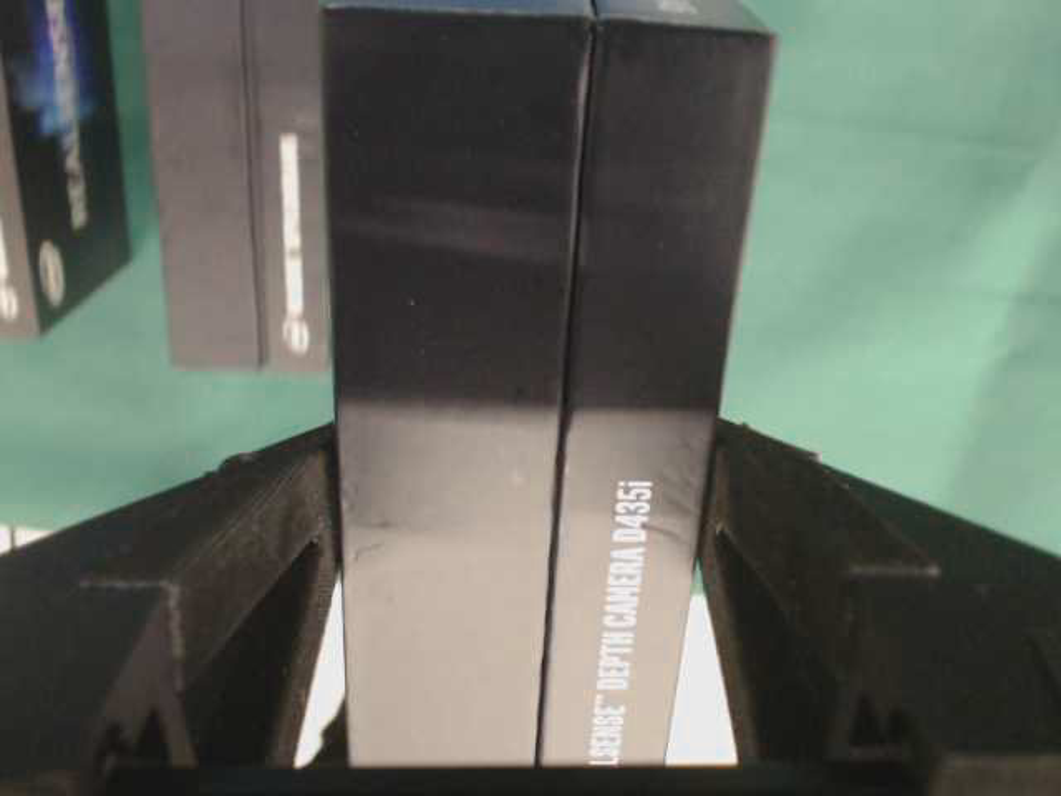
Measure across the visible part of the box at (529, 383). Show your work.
Actual span ≈ 4.9 cm
Endpoints: (335, 383), (721, 383)
Span in the image = 721 - 335 = 386 px
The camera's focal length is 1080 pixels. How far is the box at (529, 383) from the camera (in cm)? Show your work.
Depth = focal length · actual span / span in the image = 1080 · 4.9 / 386 = 13.7 cm
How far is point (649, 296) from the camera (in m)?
0.132
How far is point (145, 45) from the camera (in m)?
0.328
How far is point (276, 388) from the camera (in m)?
0.472
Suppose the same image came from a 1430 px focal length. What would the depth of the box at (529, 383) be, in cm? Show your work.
Depth = focal length · actual span / span in the image = 1430 · 4.9 / 386 = 18.2 cm
